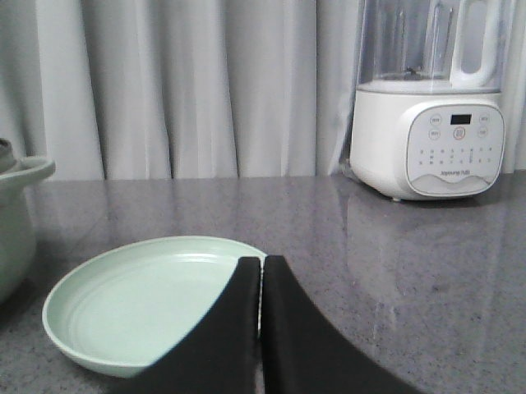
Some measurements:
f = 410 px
Prompt: right shift needed to reach the white plate @ column 123, row 308?
Options: Yes | No
Response: No

Prompt: how far forward must the claw go to be level with the white plate @ column 123, row 308
Options: 88.2 cm | 40.8 cm | 8.7 cm | 18.8 cm
Response: 18.8 cm

